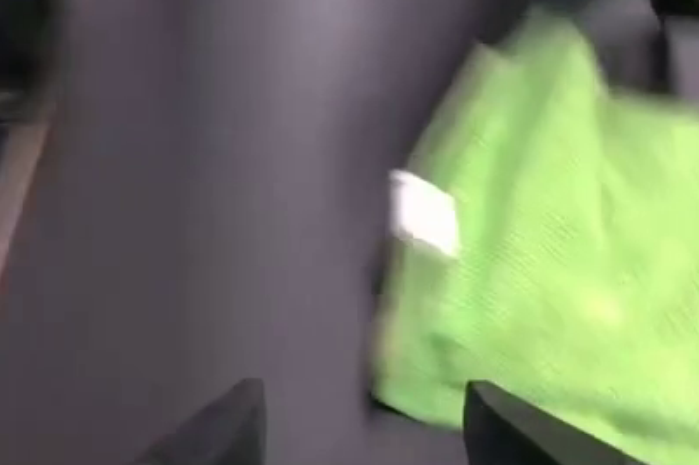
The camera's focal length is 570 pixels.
[INFO] fingertips to the towel at (631,286): 5 in
